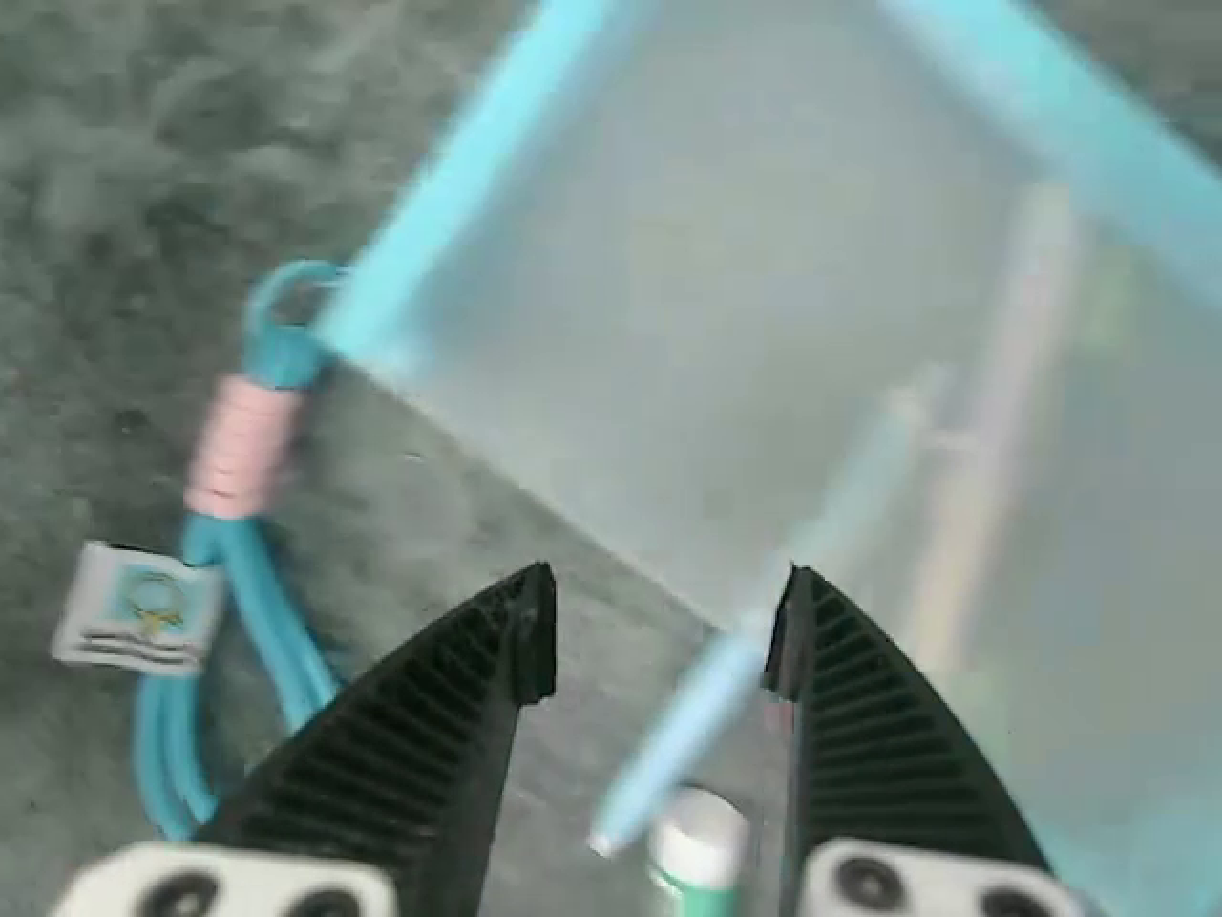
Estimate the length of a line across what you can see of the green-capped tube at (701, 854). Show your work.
Real size ≈ 2.5 cm
Edge pixels: (649, 844), (743, 863)
Size in the image = sqrt((743 - 649)^2 + (863 - 844)^2) = 96 px
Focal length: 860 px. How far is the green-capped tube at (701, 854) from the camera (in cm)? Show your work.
Distance = focal length * real size / size in the image = 860 * 2.5 / 96 = 22.4 cm
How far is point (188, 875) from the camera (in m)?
0.071
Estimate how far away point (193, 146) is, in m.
0.179
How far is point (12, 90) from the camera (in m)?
0.175
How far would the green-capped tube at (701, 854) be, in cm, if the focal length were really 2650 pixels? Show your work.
Distance = focal length * real size / size in the image = 2650 * 2.5 / 96 = 69.0 cm
